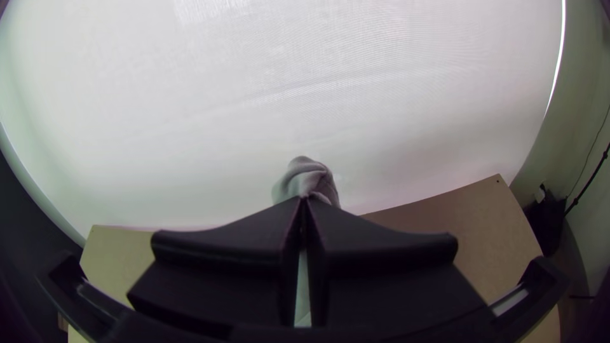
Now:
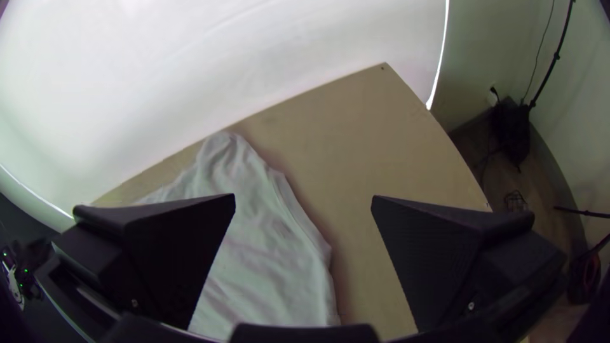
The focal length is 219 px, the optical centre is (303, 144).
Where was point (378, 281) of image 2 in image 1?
out of view
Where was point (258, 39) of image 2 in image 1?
[405, 125]
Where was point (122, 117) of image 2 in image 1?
[166, 165]
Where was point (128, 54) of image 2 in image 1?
[206, 79]
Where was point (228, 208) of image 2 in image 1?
on the gripper
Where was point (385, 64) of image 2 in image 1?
[498, 176]
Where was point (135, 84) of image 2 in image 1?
[203, 130]
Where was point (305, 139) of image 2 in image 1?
hidden
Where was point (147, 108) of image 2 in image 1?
[210, 169]
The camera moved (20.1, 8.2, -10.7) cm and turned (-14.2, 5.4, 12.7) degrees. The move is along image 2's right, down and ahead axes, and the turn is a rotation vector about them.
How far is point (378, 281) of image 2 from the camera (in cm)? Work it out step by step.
In image 1: out of view, so can't triangulate
Depth by eye ≈ 26.1 cm
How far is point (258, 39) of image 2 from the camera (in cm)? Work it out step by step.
In image 1: (405, 125)
Lens distortion: too large to triangulate
Depth by eye ≈ 40.7 cm
